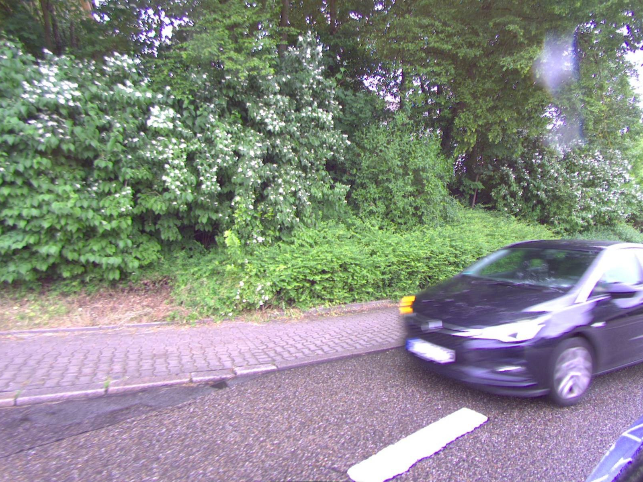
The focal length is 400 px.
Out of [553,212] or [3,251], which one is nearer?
[3,251]

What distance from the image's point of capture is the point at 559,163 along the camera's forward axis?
43.4 ft

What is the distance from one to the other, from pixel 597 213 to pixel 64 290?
50.1 feet

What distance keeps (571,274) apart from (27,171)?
7.81 meters

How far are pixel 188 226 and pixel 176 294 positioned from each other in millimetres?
1789

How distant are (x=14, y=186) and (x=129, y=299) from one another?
2126mm

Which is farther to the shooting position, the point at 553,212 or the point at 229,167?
the point at 553,212

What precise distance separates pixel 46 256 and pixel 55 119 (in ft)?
6.15

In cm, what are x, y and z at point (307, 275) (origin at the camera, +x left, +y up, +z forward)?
(25, -57, 679)

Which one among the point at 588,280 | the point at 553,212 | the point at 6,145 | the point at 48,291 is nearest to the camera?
the point at 588,280

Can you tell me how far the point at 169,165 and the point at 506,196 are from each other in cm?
1075

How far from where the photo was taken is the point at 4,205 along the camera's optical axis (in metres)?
5.38

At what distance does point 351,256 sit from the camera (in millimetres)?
7215

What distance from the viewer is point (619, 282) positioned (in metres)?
3.97

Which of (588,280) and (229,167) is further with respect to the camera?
(229,167)

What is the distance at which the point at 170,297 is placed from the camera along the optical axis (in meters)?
6.31

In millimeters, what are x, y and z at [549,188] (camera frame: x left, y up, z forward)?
(-7161, 1577, 12612)

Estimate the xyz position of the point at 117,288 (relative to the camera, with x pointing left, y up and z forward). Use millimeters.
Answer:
(3274, -727, 6348)

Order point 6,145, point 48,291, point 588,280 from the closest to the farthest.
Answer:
1. point 588,280
2. point 6,145
3. point 48,291

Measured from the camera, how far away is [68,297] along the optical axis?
19.6 ft

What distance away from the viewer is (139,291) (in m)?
6.35

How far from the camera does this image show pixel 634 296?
157 inches

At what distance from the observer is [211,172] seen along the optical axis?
6.14m
